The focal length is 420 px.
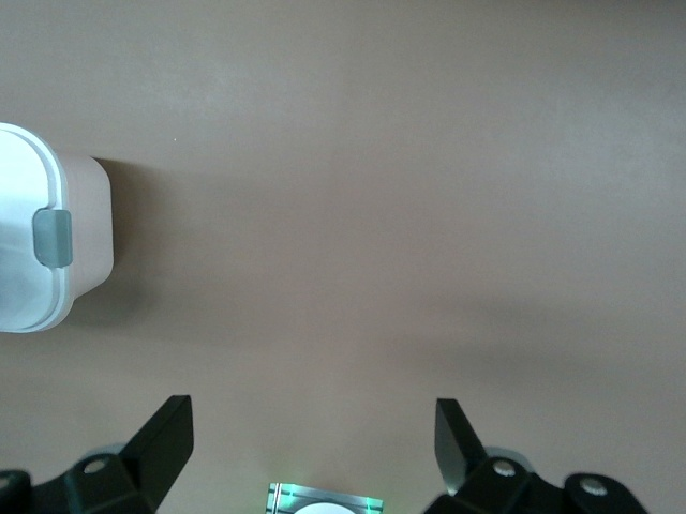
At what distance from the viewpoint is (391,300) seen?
2.036ft

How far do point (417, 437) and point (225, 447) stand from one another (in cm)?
31.6

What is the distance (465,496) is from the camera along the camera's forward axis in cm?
9.6

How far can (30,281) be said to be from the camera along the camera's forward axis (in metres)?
0.465

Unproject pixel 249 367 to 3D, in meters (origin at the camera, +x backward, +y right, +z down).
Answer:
(-0.652, -0.152, 0.172)

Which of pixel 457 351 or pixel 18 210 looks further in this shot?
pixel 457 351

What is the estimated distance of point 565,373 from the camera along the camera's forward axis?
634 mm

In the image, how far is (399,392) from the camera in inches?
25.62

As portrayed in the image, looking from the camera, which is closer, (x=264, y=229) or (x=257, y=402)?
(x=264, y=229)

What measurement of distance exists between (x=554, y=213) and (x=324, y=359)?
401 mm

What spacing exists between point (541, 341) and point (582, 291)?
0.308 ft

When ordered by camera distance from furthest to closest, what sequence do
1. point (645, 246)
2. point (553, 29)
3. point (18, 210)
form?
point (645, 246)
point (553, 29)
point (18, 210)

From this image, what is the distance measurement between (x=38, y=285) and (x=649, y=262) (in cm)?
80.0

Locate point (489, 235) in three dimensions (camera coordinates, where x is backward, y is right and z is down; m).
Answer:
(-0.595, 0.206, -0.034)

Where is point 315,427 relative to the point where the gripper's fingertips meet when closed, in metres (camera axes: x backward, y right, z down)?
(-0.505, -0.038, 0.214)

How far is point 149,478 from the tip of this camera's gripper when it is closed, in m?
0.064

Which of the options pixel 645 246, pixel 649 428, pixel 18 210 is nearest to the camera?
pixel 18 210

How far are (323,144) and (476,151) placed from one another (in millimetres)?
213

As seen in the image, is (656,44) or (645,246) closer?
(656,44)

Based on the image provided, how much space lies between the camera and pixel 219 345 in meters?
0.646

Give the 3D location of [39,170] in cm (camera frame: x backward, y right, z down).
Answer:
(-44.3, -33.0, -9.5)

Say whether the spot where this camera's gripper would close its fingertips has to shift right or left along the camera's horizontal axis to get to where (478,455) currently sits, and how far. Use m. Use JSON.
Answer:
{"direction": "right", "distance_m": 0.047}

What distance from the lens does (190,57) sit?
0.561m

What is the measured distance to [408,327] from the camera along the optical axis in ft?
2.061

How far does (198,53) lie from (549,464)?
0.818 metres

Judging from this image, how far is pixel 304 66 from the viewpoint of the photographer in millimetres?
558

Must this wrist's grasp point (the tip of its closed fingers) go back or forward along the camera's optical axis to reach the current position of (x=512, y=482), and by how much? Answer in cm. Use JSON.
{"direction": "back", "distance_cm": 6.4}
